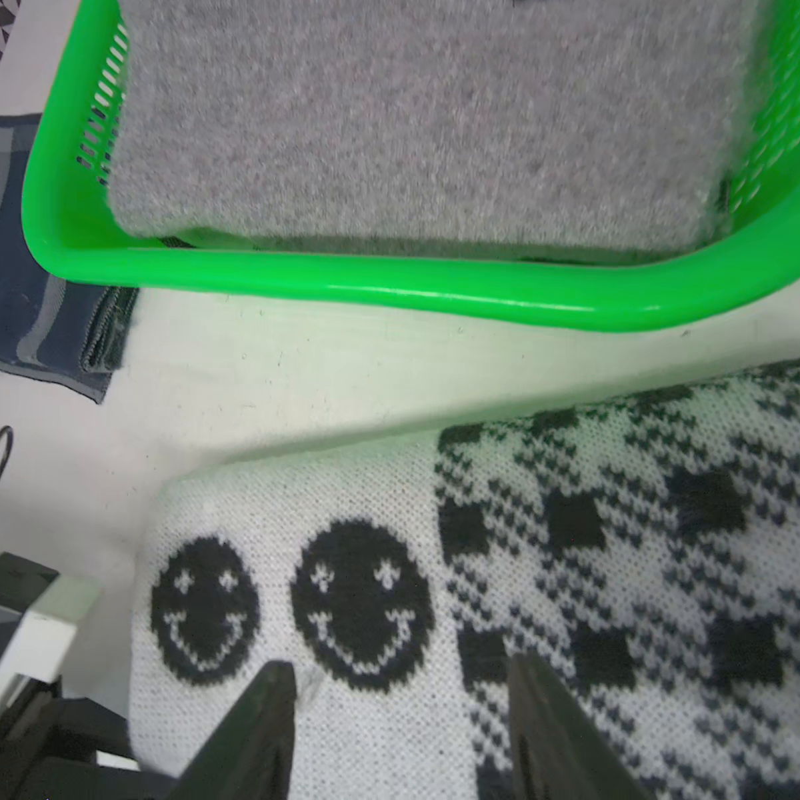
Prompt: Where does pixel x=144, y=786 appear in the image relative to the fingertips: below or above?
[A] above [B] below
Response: [B] below

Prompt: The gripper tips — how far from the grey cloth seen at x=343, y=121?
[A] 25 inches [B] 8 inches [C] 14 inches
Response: [B] 8 inches

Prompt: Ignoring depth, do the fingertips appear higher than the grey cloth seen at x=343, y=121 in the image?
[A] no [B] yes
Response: [A] no

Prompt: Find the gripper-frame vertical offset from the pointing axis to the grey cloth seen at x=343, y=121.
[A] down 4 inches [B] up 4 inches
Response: [B] up 4 inches

